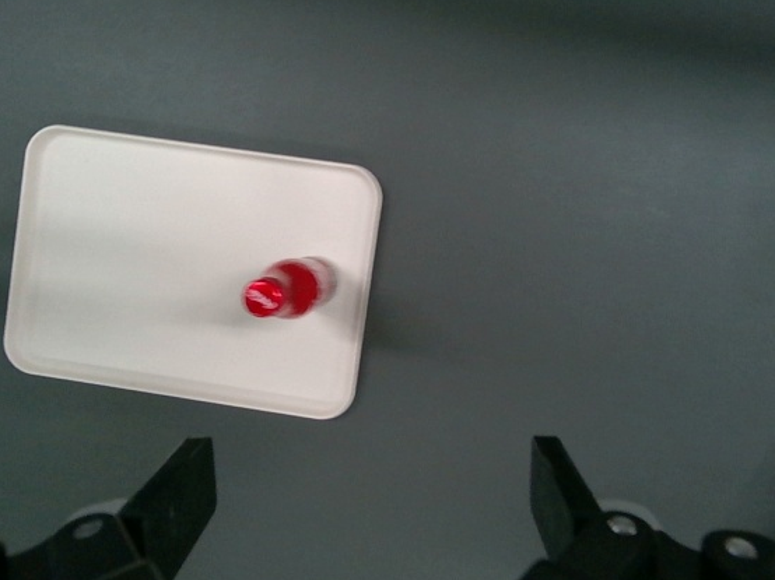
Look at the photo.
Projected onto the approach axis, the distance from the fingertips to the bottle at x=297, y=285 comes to 0.254 m.
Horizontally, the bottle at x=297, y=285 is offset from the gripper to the left.
